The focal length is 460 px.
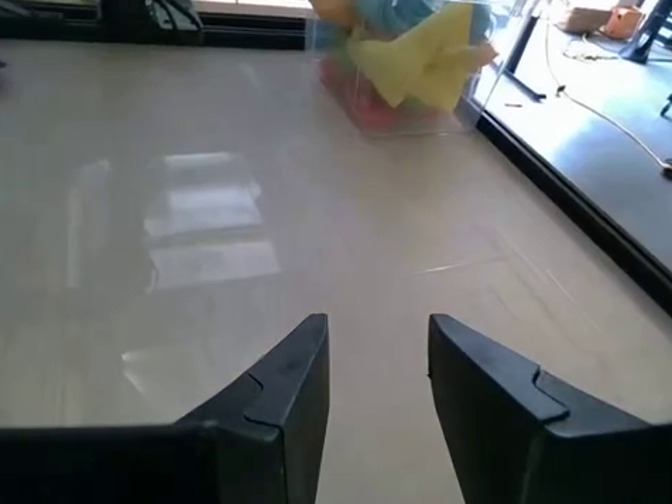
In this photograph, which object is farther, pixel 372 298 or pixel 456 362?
pixel 372 298

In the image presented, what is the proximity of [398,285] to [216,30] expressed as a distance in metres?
0.430

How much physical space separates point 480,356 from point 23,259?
0.980 ft

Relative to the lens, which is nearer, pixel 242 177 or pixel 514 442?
pixel 514 442

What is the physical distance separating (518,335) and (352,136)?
259 mm

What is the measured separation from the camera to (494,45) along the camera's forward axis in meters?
0.460

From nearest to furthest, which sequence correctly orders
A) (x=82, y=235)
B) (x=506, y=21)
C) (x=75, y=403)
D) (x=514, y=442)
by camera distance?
(x=514, y=442) < (x=75, y=403) < (x=82, y=235) < (x=506, y=21)

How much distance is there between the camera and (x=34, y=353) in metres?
0.242

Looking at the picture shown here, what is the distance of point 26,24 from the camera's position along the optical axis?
49.4 centimetres

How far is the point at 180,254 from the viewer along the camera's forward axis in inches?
12.23

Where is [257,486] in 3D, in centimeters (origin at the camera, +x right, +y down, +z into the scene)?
(-0.8, 2.4, 4.8)

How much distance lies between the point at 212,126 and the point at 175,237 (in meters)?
0.159

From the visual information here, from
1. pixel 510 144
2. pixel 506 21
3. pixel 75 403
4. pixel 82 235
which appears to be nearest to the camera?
pixel 75 403

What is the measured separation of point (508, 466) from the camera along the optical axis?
6.7cm

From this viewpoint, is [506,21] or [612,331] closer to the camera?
[612,331]

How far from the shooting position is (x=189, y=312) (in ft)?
0.913

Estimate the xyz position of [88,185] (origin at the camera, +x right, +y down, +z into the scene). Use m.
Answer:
(-0.184, -0.049, 0.345)

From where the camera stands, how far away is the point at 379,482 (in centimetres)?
22.6

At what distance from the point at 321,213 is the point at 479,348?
11.45 inches

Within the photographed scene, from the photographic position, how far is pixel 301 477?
7.2 cm

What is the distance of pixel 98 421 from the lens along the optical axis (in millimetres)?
222

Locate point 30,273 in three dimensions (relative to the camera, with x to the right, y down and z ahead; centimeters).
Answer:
(-18.4, 1.3, 27.8)

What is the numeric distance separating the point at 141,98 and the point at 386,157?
245mm
